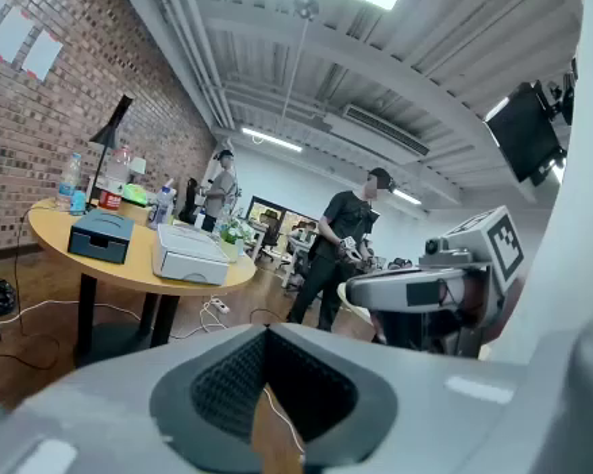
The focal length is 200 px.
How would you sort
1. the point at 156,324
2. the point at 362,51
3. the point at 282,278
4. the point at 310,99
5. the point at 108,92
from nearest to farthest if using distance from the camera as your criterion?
the point at 156,324
the point at 108,92
the point at 362,51
the point at 310,99
the point at 282,278

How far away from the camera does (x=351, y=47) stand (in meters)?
1.457

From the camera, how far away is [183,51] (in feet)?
5.423

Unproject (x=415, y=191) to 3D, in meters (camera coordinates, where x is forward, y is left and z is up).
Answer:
(4.299, -2.671, 0.967)

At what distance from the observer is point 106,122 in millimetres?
1185

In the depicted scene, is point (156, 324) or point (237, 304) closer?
point (156, 324)

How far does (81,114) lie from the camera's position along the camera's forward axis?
895 millimetres

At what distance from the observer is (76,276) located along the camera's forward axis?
0.971m

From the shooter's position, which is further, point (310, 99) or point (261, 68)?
point (310, 99)

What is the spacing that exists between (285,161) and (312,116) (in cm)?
143.6

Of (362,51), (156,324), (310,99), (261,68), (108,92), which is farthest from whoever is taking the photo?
(310,99)

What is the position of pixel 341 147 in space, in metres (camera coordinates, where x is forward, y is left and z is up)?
(3.597, -0.865, 1.630)

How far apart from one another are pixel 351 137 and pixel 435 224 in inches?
119.20

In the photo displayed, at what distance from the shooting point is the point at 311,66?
77.67 inches

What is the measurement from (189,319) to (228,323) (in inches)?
13.56

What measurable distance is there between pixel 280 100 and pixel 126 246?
9.634 feet

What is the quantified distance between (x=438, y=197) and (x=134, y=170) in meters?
5.449

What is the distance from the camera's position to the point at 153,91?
5.225 feet

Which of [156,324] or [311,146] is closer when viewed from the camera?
[156,324]

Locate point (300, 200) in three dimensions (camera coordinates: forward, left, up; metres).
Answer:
(4.164, -0.093, 0.746)

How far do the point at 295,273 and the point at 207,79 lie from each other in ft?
10.340

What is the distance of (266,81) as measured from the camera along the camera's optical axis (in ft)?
7.964

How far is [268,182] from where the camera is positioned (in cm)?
402.9
